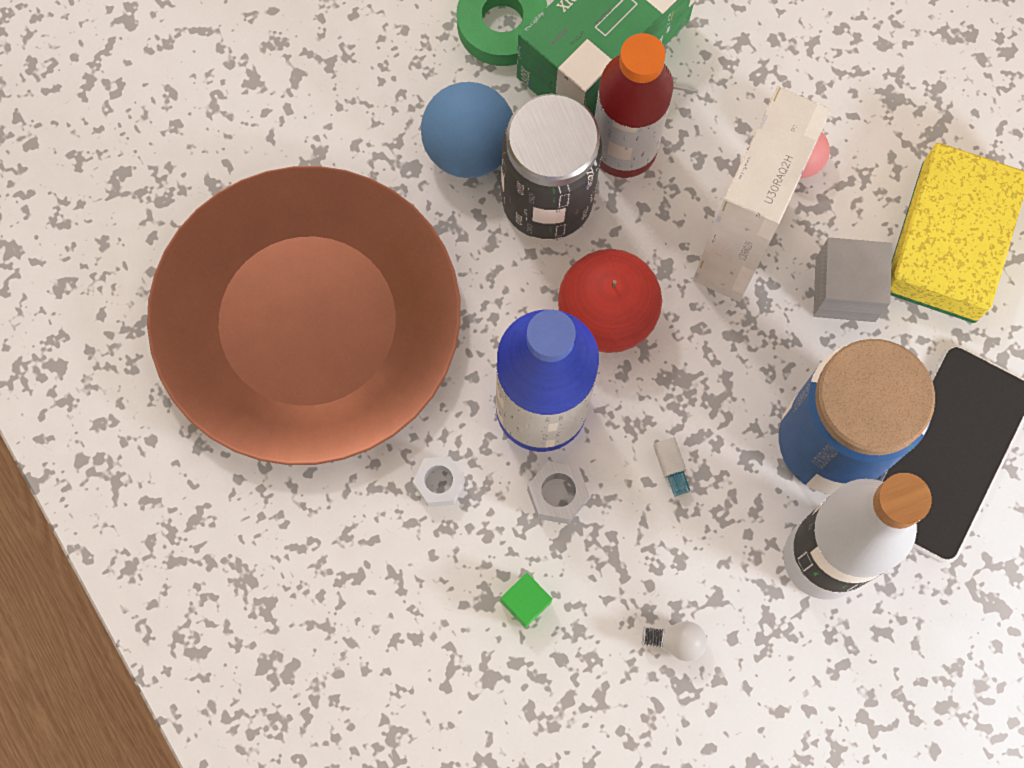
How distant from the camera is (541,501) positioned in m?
1.15

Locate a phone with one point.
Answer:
[962,447]

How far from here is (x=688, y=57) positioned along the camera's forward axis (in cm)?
125.6

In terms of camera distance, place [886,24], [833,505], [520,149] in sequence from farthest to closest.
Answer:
1. [886,24]
2. [520,149]
3. [833,505]

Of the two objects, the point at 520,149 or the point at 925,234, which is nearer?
the point at 520,149

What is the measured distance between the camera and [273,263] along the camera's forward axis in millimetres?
1205

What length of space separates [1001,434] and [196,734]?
61.1 centimetres

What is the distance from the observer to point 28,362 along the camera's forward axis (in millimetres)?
1188

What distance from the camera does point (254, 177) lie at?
3.939 ft

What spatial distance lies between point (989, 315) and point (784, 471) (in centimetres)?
19.7

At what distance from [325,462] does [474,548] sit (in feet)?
0.40

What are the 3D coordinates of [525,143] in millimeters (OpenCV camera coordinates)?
(9, -164, 1108)

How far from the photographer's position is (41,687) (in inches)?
74.81

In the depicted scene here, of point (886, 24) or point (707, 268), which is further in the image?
point (886, 24)

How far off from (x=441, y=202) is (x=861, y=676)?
0.46 m

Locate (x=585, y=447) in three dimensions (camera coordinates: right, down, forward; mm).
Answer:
(53, 46, 1177)

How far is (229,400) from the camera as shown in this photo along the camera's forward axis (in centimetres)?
117.2

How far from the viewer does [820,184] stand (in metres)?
1.23

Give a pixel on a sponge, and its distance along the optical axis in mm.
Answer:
(957,233), 1182 mm
